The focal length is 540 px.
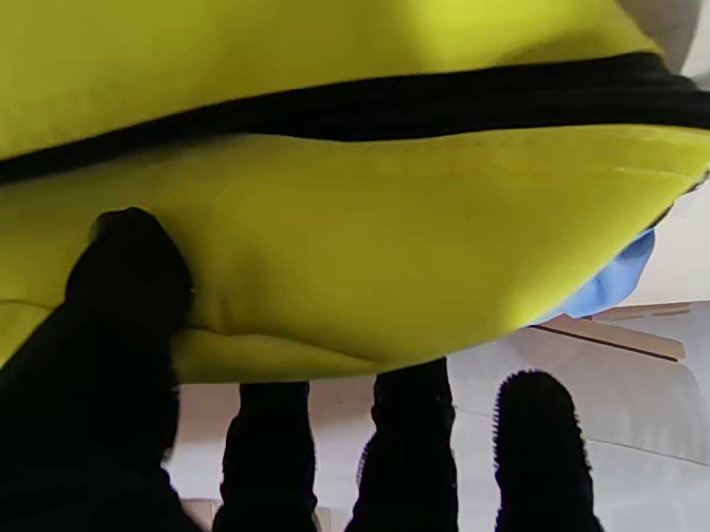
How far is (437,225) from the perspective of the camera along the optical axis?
11.4 cm

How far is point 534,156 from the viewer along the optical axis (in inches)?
4.40

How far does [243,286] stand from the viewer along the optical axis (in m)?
0.113

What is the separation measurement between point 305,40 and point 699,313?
0.561 meters

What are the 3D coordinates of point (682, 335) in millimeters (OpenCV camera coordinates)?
(305, 66, 550)

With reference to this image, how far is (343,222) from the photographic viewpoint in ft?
0.383

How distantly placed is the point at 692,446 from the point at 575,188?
0.508 metres

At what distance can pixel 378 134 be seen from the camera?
115 millimetres

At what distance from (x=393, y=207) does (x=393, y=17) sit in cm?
3.8

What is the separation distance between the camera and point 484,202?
11.3 centimetres

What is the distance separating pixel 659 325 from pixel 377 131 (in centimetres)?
53.1

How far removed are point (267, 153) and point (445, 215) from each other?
1.61 inches

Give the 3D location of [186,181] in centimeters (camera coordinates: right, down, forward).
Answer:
(-3.8, -1.9, 11.7)

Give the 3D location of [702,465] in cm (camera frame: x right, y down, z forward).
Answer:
(30.2, 17.5, 51.4)

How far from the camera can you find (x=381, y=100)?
0.114 m

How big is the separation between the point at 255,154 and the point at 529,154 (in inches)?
2.23

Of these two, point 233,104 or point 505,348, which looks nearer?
point 233,104

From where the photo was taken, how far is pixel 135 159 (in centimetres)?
11.7

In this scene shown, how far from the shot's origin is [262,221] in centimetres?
11.5

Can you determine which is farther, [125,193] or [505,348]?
[505,348]
